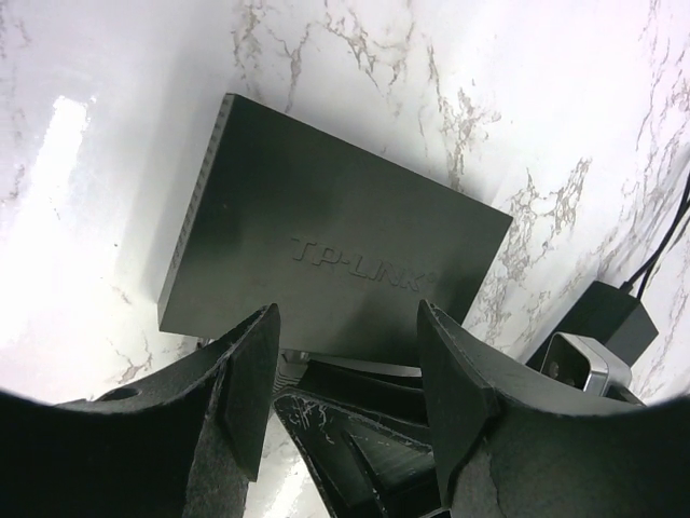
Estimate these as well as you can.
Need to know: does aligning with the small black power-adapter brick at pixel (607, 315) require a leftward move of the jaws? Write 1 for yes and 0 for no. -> 0
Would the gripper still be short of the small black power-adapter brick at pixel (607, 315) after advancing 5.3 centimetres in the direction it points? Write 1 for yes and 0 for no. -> 1
